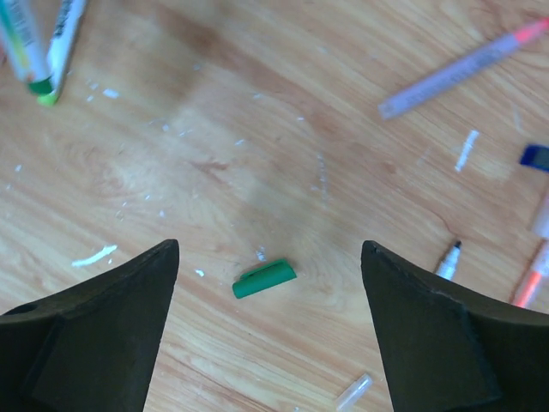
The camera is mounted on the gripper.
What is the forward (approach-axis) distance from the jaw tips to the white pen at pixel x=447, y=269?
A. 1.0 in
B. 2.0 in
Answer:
A.
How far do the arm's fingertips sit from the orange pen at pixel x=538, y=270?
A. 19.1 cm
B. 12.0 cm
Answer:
A.
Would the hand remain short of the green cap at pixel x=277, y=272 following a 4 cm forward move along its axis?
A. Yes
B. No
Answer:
B.
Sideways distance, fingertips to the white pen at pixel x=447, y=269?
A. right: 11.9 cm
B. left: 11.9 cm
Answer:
A.
